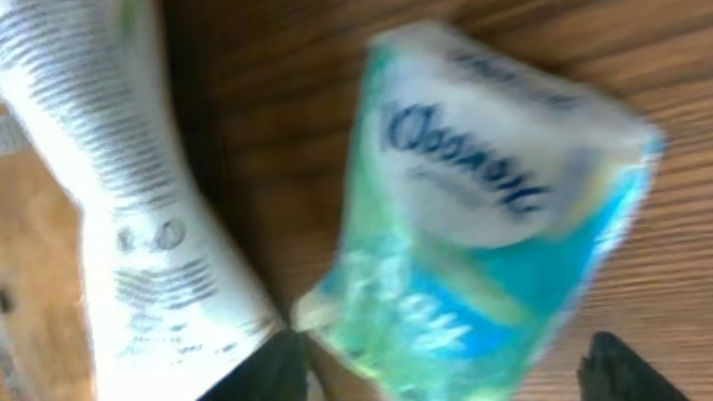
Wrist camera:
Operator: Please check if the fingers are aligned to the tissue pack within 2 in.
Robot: Yes
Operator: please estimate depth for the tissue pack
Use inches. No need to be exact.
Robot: 4 in
